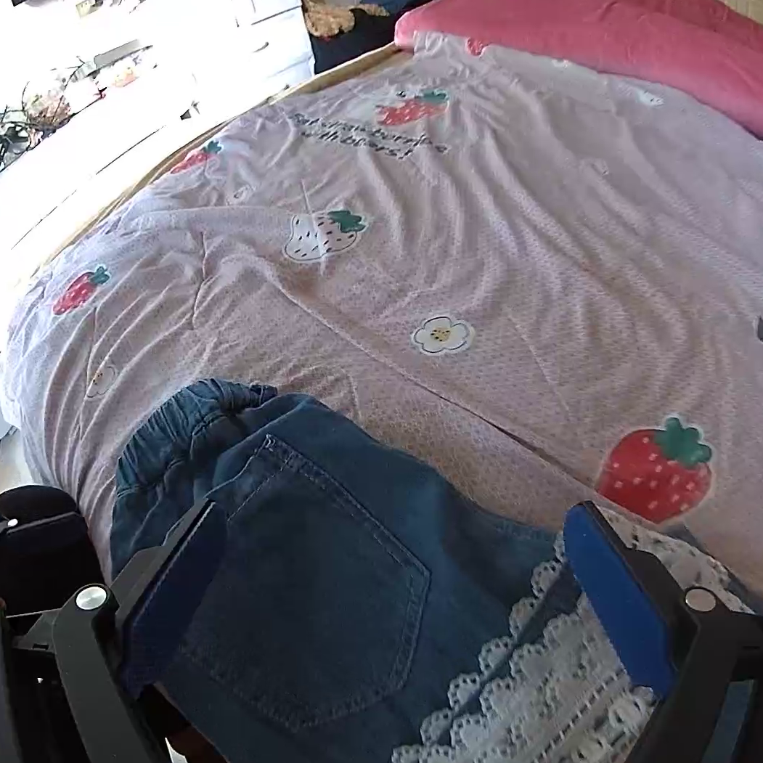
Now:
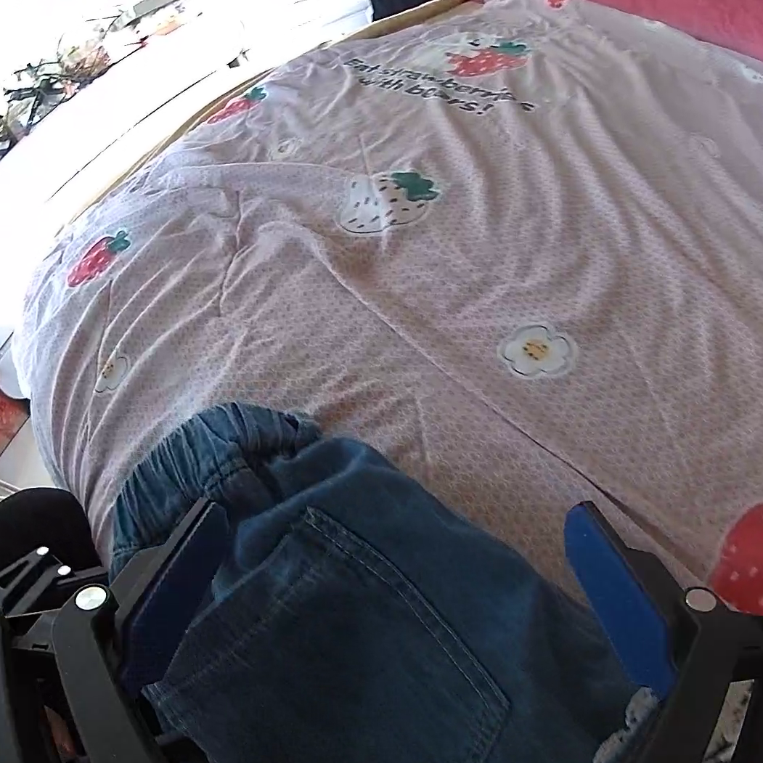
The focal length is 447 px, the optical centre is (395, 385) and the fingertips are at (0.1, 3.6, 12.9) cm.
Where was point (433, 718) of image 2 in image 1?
[372, 595]
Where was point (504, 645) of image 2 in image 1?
[419, 527]
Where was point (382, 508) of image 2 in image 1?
[321, 431]
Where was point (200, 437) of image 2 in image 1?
[188, 400]
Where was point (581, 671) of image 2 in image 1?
[488, 552]
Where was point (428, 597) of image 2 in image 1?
[359, 499]
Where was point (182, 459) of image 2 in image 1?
[174, 418]
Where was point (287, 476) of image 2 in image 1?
[253, 419]
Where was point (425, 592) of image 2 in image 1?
[357, 496]
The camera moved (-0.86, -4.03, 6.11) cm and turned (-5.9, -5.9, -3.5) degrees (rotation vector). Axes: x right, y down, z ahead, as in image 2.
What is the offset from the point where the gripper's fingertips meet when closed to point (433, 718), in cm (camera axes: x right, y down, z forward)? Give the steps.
Same point in image 1: (372, 595)
Lens distortion: too large to triangulate
Depth by eye ≈ 11.4 cm
Right of the camera ≈ 1.2 cm
Down from the camera ≈ 10.7 cm
From the fingertips = (right, down, depth) − fingertips = (1.2, 10.7, 11.4) − (0.1, 3.6, 12.9) = (1.1, 7.1, -1.5) cm
Between the fingers? no
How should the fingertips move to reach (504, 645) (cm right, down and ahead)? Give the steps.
Same point in image 1: (419, 527)
Lens distortion: too large to triangulate
Depth by eye ≈ 11.9 cm
Right of the camera ≈ 3.4 cm
Down from the camera ≈ 8.1 cm
From the fingertips = (right, down, depth) − fingertips = (3.4, 8.1, 11.9) − (0.1, 3.6, 12.9) = (3.3, 4.5, -1.0) cm
Between the fingers? no
